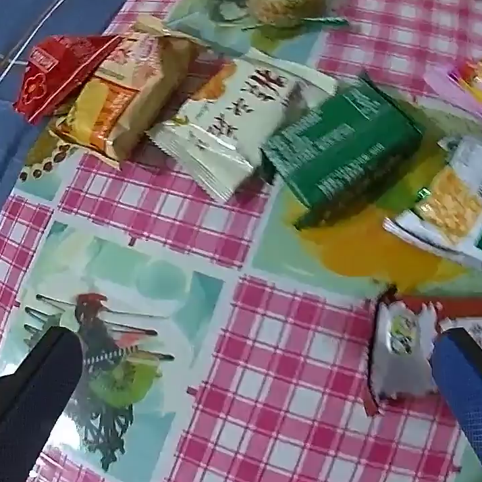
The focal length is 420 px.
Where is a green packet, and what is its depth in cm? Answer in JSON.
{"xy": [341, 152], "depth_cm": 19.2}
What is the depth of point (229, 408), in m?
0.173
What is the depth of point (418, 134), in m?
0.194
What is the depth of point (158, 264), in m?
0.208
